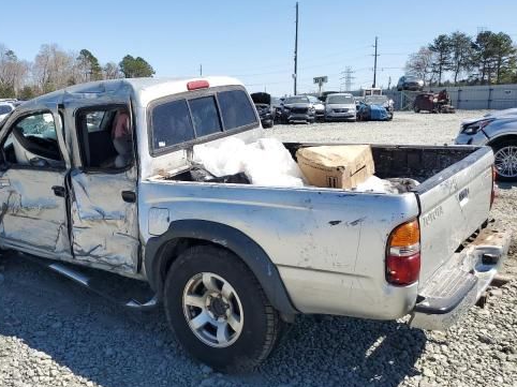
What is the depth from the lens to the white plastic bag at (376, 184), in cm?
378.1
